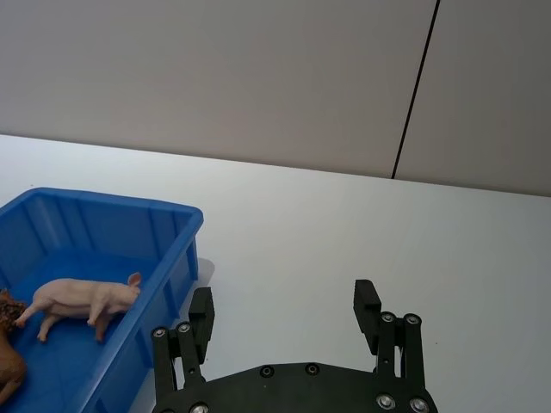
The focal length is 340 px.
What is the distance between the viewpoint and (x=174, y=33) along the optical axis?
1.504 ft

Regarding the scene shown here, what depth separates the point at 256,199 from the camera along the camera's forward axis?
1.493 feet

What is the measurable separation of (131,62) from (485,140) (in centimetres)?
51.6

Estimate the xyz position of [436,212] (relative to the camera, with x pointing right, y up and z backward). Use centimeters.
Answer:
(21.3, -0.8, -44.5)

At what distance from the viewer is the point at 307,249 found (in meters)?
0.380

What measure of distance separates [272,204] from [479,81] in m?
0.310

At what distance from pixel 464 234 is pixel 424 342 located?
18.0 centimetres

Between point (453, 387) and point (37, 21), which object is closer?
point (453, 387)

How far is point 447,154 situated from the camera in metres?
0.491

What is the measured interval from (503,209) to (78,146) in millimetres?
651

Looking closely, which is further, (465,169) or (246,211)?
(465,169)

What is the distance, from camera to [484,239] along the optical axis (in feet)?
1.333

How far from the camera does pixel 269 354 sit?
0.277 meters

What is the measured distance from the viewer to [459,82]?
43.6cm

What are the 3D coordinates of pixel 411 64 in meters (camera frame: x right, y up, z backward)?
(0.177, 0.184, -0.434)

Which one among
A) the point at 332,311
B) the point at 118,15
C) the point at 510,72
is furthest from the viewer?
the point at 118,15

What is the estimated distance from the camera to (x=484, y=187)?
50.9 cm

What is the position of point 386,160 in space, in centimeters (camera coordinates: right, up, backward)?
(17.0, 7.0, -51.2)

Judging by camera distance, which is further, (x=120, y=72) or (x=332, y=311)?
(x=120, y=72)

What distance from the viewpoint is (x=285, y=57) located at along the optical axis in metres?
0.454

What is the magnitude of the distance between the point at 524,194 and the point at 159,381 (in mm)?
570

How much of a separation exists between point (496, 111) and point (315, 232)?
29.6 cm

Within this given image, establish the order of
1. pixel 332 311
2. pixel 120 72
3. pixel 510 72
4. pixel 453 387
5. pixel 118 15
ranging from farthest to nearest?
pixel 120 72
pixel 118 15
pixel 510 72
pixel 332 311
pixel 453 387
